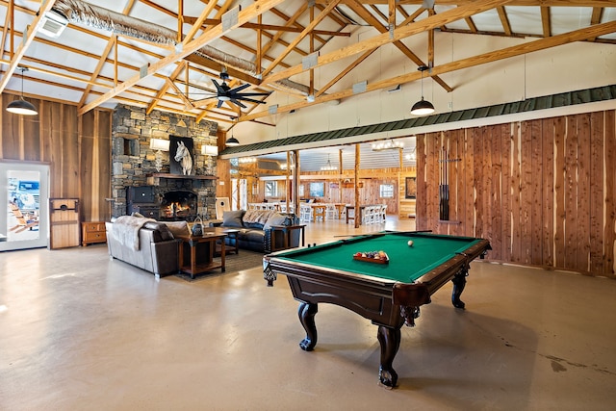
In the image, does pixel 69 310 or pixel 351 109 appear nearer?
pixel 69 310

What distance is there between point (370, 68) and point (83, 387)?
8338mm

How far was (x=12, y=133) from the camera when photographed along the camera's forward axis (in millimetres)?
7410

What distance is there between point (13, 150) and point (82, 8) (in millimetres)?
5269

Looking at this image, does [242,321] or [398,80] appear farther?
[398,80]

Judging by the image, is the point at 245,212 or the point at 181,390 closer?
the point at 181,390

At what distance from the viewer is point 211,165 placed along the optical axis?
11.1 m

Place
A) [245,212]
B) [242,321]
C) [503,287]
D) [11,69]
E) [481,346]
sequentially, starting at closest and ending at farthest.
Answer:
[481,346], [242,321], [503,287], [11,69], [245,212]

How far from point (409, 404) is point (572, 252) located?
17.2ft

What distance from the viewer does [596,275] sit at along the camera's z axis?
5.17 metres

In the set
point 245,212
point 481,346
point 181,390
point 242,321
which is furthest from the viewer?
point 245,212

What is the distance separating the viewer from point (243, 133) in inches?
461

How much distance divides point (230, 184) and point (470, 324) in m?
10.7

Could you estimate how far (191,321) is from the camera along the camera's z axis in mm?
3322

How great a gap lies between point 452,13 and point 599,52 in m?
3.49

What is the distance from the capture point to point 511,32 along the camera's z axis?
18.9 ft

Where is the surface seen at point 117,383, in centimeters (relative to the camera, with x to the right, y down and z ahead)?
(-137, 129, 222)

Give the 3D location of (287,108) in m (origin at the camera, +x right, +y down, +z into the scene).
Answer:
(-0.53, -2.48, 7.85)

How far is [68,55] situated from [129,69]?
3.85ft

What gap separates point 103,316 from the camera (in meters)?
3.44

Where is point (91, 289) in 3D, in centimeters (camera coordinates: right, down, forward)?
(-308, 120, 439)

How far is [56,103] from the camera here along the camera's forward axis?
8039 mm

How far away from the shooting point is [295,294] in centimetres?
265
